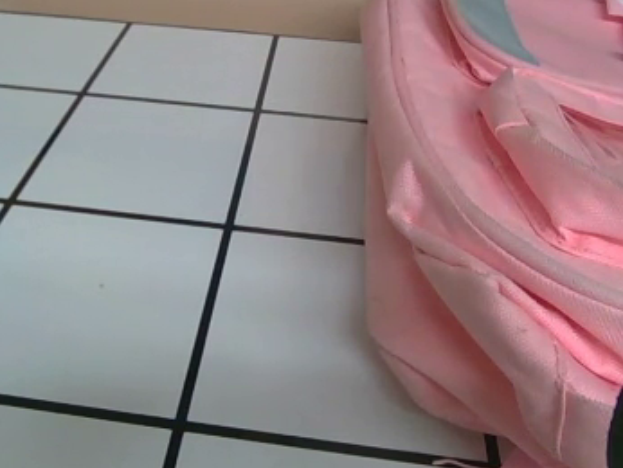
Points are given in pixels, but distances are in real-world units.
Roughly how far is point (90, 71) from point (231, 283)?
7.74 inches

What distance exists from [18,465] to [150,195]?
0.138 m

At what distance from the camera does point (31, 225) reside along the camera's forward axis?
11.75 inches

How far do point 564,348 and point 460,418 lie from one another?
6.4cm

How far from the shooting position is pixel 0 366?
243 millimetres

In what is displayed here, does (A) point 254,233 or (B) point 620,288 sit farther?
(A) point 254,233

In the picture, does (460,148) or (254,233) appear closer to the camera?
(460,148)

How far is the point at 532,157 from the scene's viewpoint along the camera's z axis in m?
0.213

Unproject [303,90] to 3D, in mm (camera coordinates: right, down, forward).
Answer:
(-5, -83, 406)

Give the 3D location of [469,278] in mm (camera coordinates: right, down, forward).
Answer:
(41, 11, 192)

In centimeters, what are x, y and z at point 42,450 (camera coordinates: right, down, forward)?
(-8.3, 6.7, 22.1)

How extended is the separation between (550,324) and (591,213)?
3.6 centimetres

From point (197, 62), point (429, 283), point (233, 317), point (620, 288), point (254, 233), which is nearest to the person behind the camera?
point (620, 288)

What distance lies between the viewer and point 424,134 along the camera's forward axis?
0.773ft

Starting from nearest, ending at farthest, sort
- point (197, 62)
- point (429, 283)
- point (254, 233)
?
point (429, 283) < point (254, 233) < point (197, 62)

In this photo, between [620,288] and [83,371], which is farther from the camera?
[83,371]

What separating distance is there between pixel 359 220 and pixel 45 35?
0.257 metres

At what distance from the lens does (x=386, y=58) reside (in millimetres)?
295

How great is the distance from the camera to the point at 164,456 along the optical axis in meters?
0.224

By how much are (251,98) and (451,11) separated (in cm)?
12.6

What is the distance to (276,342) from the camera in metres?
0.262

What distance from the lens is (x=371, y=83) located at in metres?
0.287

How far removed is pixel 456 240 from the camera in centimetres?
20.2
